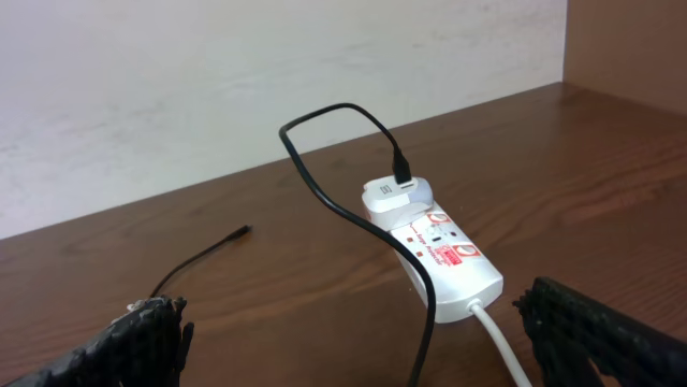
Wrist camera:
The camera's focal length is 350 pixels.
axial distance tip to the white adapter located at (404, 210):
234 millimeters
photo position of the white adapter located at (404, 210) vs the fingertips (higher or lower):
higher
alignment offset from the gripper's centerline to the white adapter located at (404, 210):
right 61 millimeters; down 88 millimeters
